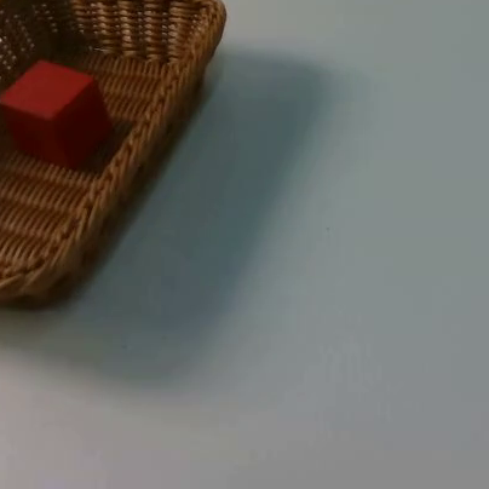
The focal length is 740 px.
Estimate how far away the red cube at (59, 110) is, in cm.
55.9
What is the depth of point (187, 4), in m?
0.583
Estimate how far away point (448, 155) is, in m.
0.545
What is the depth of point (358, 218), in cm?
51.0
